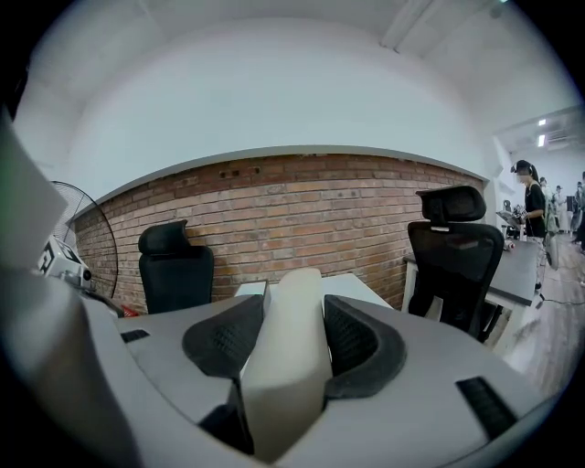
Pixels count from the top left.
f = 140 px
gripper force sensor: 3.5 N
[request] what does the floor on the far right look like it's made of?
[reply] Greyish wood or wood-look planks
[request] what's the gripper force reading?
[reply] 3.5 N
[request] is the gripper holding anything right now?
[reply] Yes, it has a smooth off-white object between its black fingers.
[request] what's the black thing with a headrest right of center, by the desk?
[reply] An office chair
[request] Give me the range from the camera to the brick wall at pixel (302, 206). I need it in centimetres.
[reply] 74.7 cm
